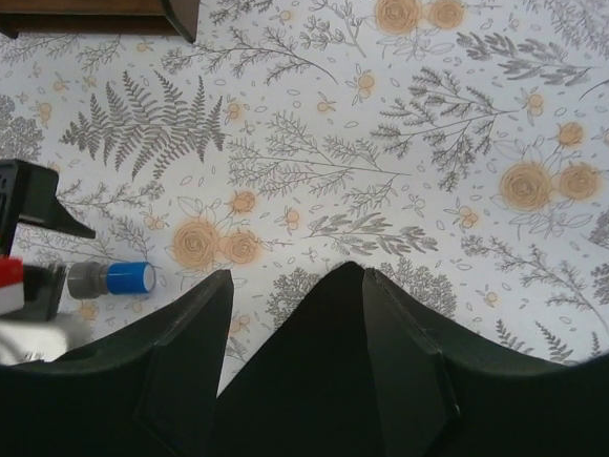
Subtracting the depth of point 13,234 from that of point 377,78 gives 18.7 cm.
Between point 312,133 and point 513,160, the distance is 16.7 cm.
Looking through the camera, point 545,37 is about 33.6 cm away.
The depth of point 286,431 is 33.5 cm.
The depth at point 312,133 is 35.4 cm.
Relative to the camera, point 515,335 sits at a depth of 33.0 cm.
